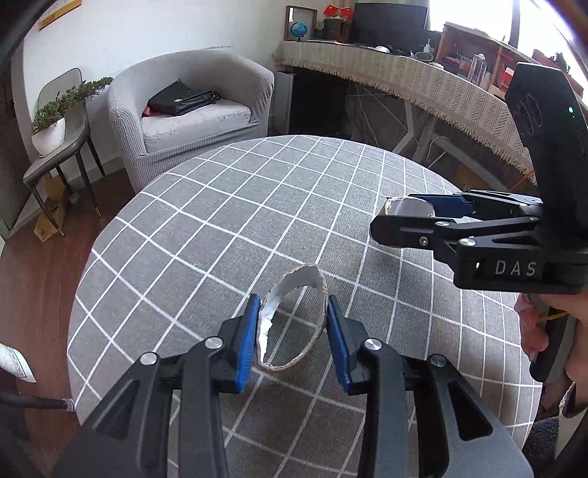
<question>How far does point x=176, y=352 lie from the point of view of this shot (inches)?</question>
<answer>4.4</answer>
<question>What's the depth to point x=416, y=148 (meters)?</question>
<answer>0.985</answer>
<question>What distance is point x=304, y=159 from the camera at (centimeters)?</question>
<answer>26.0</answer>
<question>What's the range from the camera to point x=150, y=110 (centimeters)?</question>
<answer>83.6</answer>
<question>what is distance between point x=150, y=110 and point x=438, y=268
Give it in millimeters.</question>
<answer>1287</answer>
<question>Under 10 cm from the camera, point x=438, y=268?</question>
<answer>no</answer>
